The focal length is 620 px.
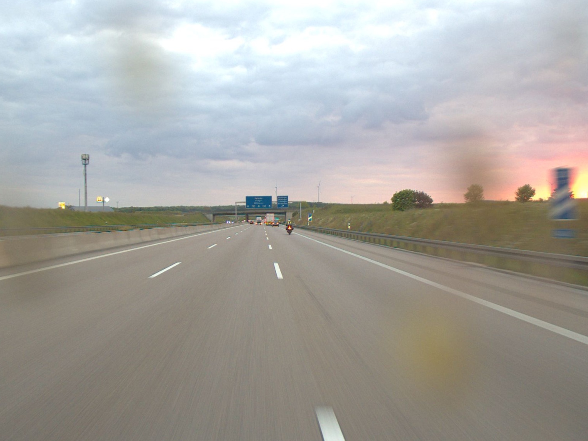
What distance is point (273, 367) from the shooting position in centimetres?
656

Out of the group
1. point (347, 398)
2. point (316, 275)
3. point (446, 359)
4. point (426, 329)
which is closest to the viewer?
point (347, 398)

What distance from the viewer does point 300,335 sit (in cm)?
840

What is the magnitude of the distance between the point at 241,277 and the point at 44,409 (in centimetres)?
1177

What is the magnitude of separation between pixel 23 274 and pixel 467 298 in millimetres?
11695

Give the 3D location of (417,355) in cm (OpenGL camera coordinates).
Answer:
(143, -150, -729)

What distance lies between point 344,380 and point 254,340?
86.1 inches

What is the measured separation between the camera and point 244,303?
11.5 metres

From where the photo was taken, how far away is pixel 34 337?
26.3ft

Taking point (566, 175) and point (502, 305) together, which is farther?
point (566, 175)

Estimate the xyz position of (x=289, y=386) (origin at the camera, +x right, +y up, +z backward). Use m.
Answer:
(-0.04, -1.48, -5.85)

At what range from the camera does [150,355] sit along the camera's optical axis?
7.08 m

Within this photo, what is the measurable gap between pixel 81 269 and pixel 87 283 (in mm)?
4316

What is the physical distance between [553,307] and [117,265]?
14.1 metres

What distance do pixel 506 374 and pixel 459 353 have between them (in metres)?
0.99

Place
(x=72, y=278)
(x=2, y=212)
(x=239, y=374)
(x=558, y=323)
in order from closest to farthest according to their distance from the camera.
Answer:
(x=239, y=374) < (x=558, y=323) < (x=72, y=278) < (x=2, y=212)

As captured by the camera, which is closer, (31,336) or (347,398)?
(347,398)

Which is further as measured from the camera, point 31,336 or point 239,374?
point 31,336

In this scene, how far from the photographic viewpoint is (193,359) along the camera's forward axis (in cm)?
691

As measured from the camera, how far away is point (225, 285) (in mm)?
14827

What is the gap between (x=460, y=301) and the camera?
12.4 metres

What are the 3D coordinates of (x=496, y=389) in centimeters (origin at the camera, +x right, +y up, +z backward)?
(186, -149, -582)

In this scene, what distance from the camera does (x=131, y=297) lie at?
40.4ft
